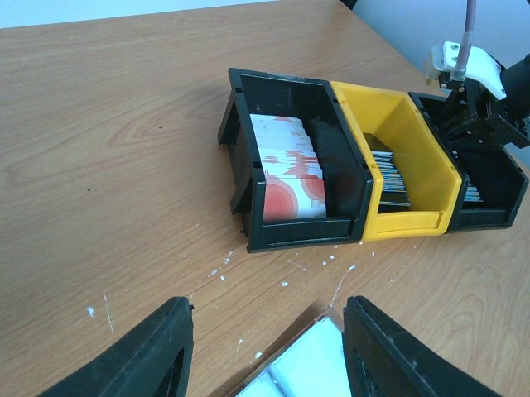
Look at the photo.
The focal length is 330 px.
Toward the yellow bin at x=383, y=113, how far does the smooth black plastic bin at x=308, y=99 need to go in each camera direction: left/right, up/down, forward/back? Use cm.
right: 10.7, down: 0.3 and forward: 4.9
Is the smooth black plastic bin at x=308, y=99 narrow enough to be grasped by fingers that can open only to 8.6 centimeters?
no
